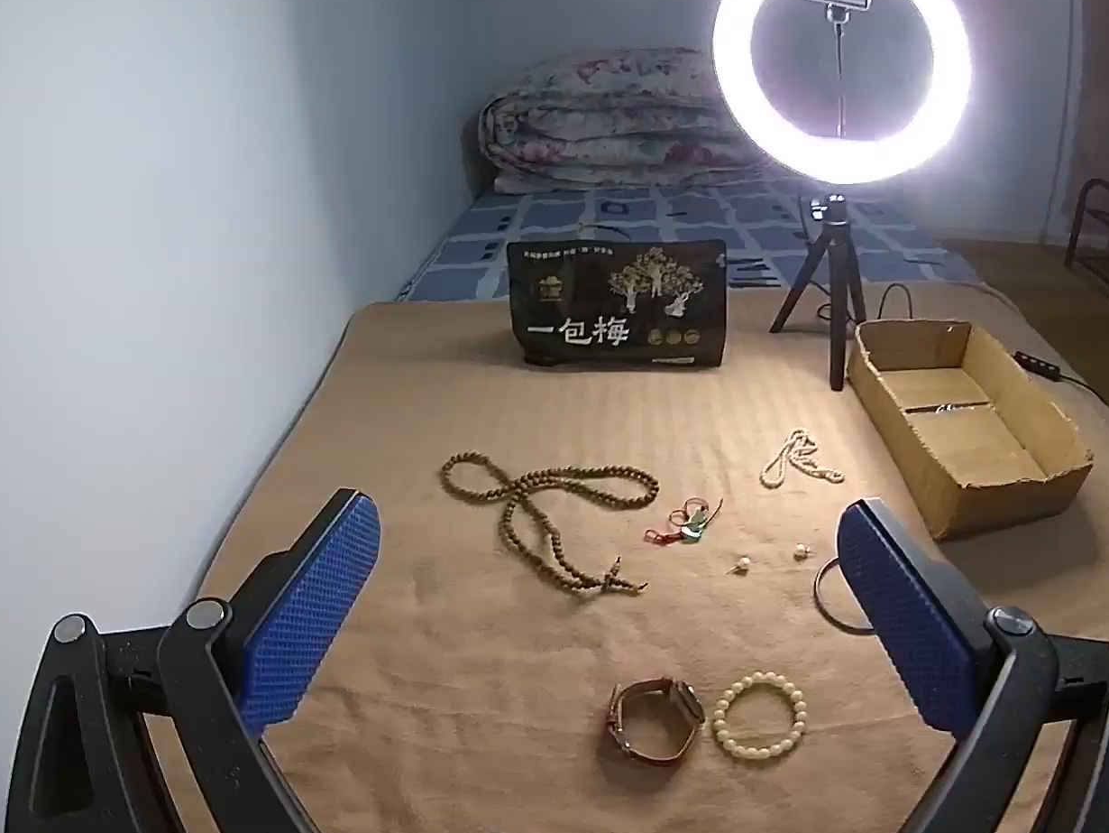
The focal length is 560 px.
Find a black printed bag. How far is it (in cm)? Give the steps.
Pixel: (582, 298)
Edges: (509, 303), (726, 303)
Apparent span = 726 - 509 = 217 px
Real span: about 23.7 cm
Depth = focal length * real span / apparent span = 560 * 23.7 / 217 = 61.2 cm
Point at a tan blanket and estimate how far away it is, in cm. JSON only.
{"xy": [447, 721], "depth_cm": 28.4}
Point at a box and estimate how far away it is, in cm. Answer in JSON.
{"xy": [984, 448], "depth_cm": 44.8}
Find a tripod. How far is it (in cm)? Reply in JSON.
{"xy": [833, 241], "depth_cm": 55.7}
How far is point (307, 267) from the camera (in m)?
0.61
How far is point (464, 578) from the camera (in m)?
0.39
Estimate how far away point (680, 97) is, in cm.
118.2
